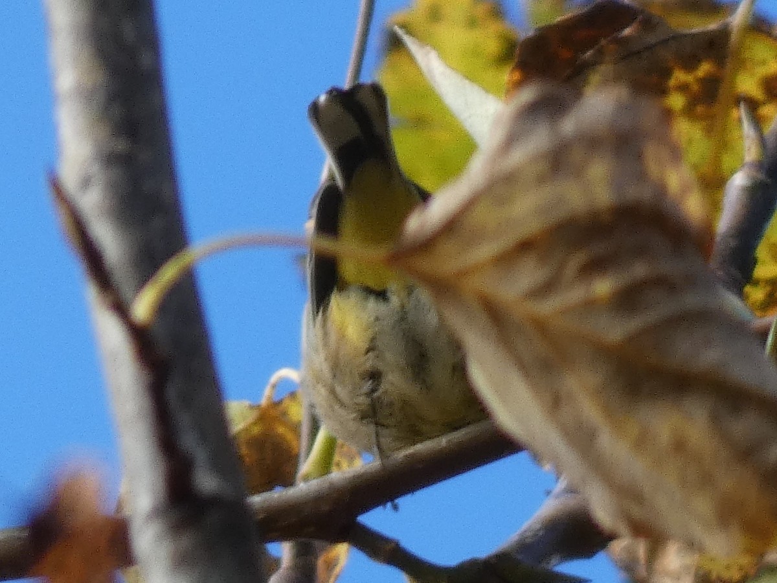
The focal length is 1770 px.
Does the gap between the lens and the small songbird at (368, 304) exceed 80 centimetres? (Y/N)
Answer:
N
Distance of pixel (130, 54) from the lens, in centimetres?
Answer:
29.7 centimetres
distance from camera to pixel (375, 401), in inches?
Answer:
20.3 inches
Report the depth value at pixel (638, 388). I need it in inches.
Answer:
10.3 inches
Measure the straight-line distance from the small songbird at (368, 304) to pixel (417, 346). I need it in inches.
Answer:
0.8 inches
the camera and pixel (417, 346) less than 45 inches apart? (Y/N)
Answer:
Y
